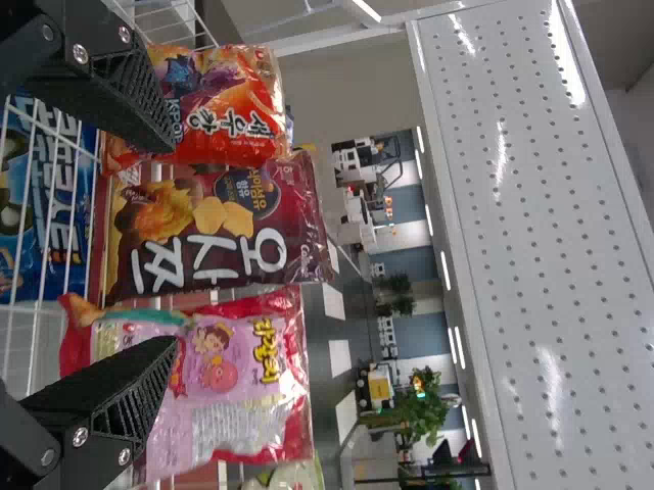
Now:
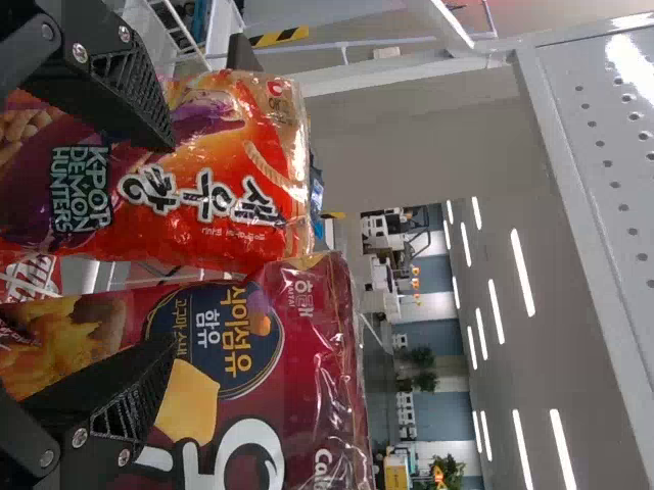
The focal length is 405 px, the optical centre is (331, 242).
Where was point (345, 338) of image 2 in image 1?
[312, 194]
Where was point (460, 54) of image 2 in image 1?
[372, 26]
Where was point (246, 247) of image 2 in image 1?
[255, 150]
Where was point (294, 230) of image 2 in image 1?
[280, 140]
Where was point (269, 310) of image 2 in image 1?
[271, 181]
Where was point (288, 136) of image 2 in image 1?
[270, 85]
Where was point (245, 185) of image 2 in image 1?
[251, 116]
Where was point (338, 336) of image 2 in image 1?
[308, 193]
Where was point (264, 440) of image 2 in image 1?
[276, 238]
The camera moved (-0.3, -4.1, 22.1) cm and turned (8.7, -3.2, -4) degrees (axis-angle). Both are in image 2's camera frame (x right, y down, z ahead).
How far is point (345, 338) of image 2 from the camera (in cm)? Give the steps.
Same point in image 1: (312, 194)
Lens distortion: small
Corrected for the turn = (312, 194) rotated by (-8.7, 3.2, 4) degrees = (336, 255)
Shift in y = 255 - 338 = -83 px
Pixels from centre = 255 - 242 = 13 px
Depth = (focal length · move down - pixels from centre · move ahead) / shift = (405 · (-4.1) - 13 · 22.1) / (-83) = (-1660.5 - 287.3) / (-83) = -1947.8 / (-83) = 23.5 cm
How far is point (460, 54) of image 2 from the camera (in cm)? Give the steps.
Same point in image 1: (372, 26)
Lens distortion: small
Corrected for the turn = (372, 26) rotated by (-8.7, 3.2, 4) degrees = (404, 102)
Shift in x = 404 - 460 = -56 px
Pixels from centre = 404 - 331 = 73 px
Depth = (focal length · move right - pixels from centre · move ahead) / shift = (405 · (-0.3) - 73 · 22.1) / (-56) = (-121.5 - 1613.3) / (-56) = -1734.8 / (-56) = 31.0 cm
